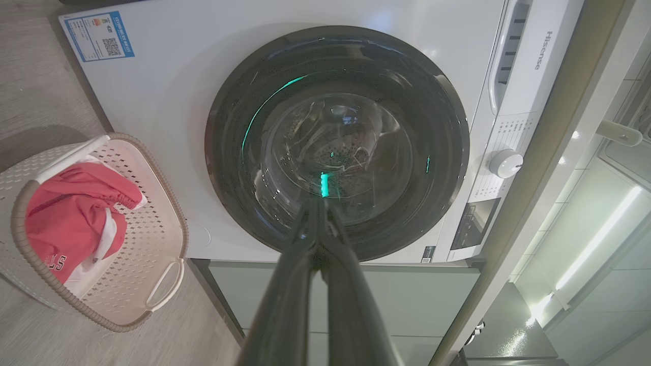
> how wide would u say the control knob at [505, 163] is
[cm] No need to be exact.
Approximately 6cm.
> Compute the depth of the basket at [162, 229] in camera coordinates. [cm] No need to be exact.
Approximately 54cm.
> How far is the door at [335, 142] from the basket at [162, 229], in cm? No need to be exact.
Approximately 42cm.
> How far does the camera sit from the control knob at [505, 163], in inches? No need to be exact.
Approximately 18in.
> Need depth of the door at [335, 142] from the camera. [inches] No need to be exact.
Approximately 20in.
